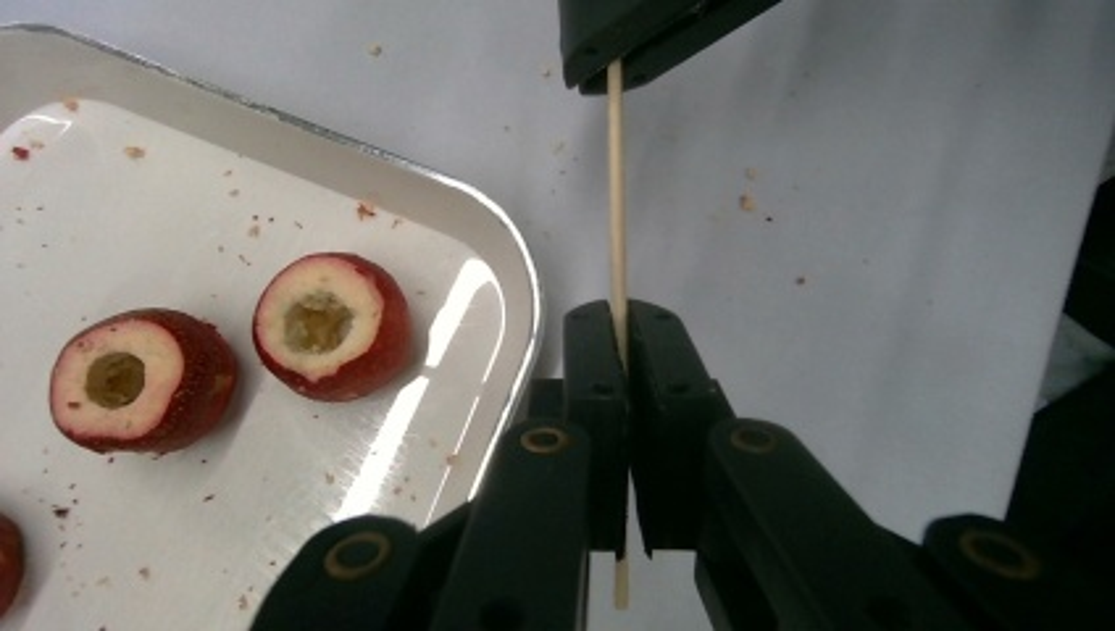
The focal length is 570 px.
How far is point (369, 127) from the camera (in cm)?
14.3
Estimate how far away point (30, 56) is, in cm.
13.0
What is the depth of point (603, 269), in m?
0.14
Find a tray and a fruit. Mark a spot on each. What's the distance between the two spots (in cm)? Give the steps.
Tray: at (174, 190), depth ≈ 13.6 cm
Fruit: at (330, 324), depth ≈ 11.4 cm
Difference across the image ≈ 5.6 cm
Depth difference = 13.6 - 11.4 = 2.2 cm
Distance = sqrt(difference across the image^2 + depth difference^2) = sqrt(5.6^2 + 2.2^2) = 6.0 cm
